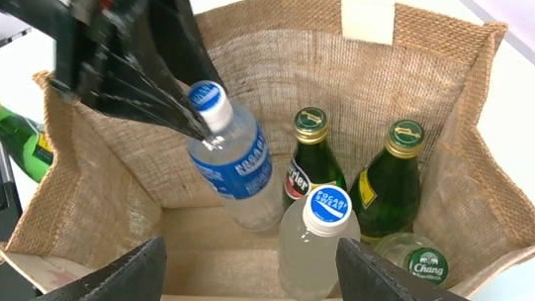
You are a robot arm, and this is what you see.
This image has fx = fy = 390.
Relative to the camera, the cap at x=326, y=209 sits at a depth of 25.4 centimetres.
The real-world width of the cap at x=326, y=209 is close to 3.1 centimetres.
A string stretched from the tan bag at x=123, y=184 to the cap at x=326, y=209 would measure 22.2 centimetres.
